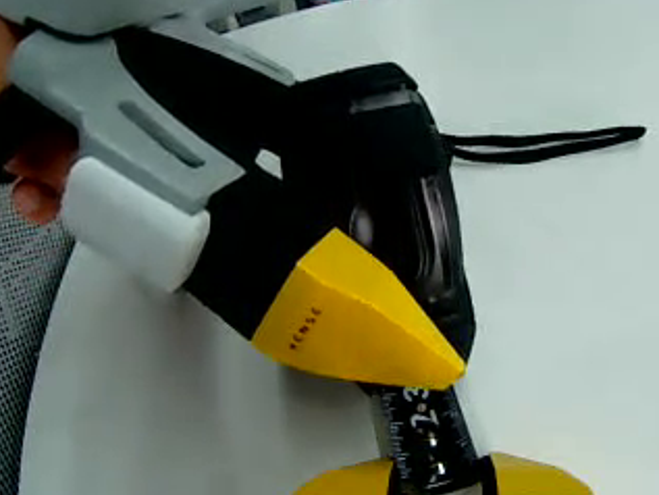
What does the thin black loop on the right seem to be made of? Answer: Cord or fabric
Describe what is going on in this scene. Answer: A black tape measure with a wrist loop is over a white table, with some of its dark, numbered blade pulled out. A grey and black gripper with a yellow tip is up against it, and part of a hand shows at the left edge. Another yellow piece is at the bottom, by the end of the blade.
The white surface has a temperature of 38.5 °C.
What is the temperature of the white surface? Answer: The white surface is at 38.5 °C.
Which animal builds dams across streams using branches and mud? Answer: The beaver
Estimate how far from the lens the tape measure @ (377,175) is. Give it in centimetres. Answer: Around 10.8 cm
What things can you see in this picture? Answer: Tape measure, gripper with yellow tip, hand, white table
